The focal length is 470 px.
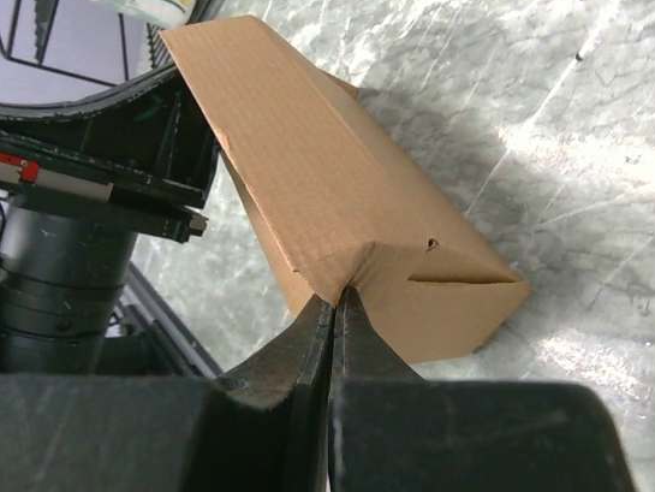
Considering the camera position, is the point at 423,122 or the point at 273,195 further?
the point at 423,122

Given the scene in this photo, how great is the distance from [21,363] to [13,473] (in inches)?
8.78

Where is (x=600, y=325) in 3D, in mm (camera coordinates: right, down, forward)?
(113, 33, 189)

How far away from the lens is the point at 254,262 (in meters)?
0.414

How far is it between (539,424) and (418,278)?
0.423ft

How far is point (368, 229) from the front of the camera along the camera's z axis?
0.138m

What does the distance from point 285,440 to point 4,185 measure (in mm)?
189

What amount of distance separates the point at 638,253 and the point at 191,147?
0.702 ft

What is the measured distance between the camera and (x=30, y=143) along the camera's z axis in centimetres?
19.9

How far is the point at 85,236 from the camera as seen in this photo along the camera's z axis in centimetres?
21.8

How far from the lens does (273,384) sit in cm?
7.5

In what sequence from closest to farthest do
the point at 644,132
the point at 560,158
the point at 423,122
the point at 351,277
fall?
the point at 351,277
the point at 644,132
the point at 560,158
the point at 423,122

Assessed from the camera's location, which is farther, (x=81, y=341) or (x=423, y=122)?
(x=423, y=122)

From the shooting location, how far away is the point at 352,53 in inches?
12.71

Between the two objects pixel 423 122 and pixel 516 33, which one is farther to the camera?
pixel 423 122

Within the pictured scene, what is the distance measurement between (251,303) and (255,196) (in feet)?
0.915

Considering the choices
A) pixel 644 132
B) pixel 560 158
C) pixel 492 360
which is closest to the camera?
pixel 644 132

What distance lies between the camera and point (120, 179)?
0.719 ft

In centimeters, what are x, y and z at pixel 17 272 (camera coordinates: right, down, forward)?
(-13.7, 1.2, 21.5)

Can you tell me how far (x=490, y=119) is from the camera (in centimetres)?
23.4

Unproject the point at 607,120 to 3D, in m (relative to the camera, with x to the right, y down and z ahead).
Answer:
(0.117, -0.052, 0.190)

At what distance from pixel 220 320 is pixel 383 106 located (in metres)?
0.267

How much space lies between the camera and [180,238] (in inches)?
9.16
